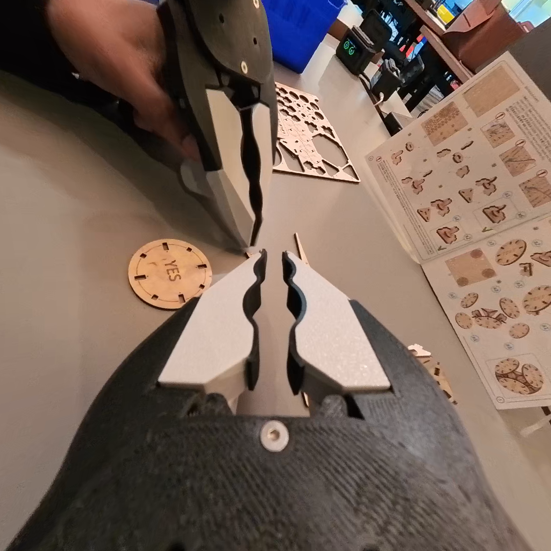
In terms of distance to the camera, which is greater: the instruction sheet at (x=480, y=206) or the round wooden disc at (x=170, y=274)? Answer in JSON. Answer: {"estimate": "instruction sheet"}
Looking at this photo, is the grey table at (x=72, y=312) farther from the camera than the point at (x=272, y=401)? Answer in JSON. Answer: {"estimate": false}
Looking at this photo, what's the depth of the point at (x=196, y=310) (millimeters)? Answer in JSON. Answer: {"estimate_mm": 88}
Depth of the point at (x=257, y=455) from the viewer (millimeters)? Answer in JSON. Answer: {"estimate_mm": 47}
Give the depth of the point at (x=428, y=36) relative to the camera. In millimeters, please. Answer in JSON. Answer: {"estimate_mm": 1565}
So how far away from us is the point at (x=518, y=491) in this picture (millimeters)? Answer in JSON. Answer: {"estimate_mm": 223}
